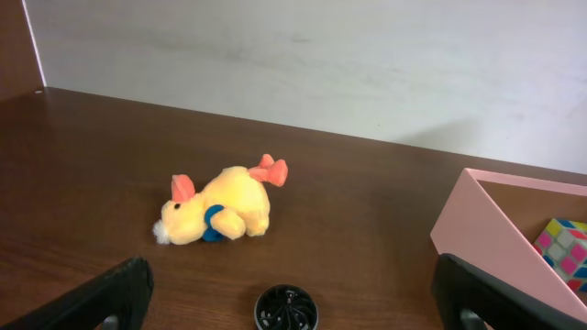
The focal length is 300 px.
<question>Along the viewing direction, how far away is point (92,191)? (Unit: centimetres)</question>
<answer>36.2 centimetres.</answer>
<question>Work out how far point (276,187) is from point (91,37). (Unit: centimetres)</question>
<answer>47.9 centimetres.</answer>
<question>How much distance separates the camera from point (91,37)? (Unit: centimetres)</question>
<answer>56.5 centimetres.</answer>
